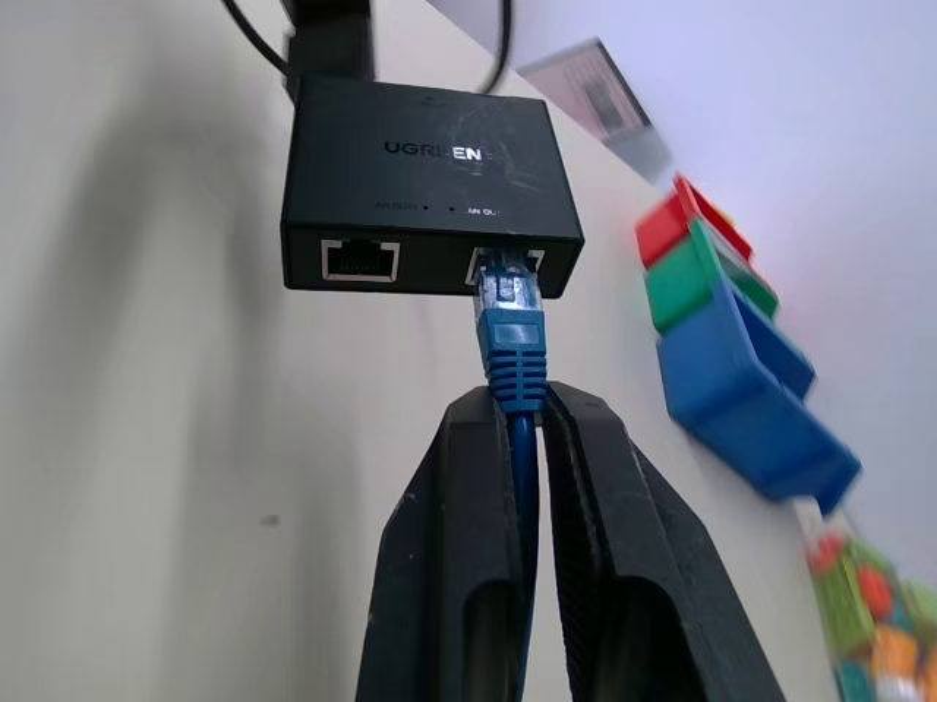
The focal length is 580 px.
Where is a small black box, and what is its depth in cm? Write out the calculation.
Location: (407, 179)
Edge pixels: (287, 182), (570, 193)
Size in the image = sqrt((570 - 287)^2 + (193 - 182)^2) = 283 px
Actual size ≈ 6.2 cm
Distance = focal length * actual size / size in the image = 580 * 6.2 / 283 = 12.7 cm
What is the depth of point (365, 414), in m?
0.25
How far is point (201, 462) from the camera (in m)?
0.20
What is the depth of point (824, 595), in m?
0.45
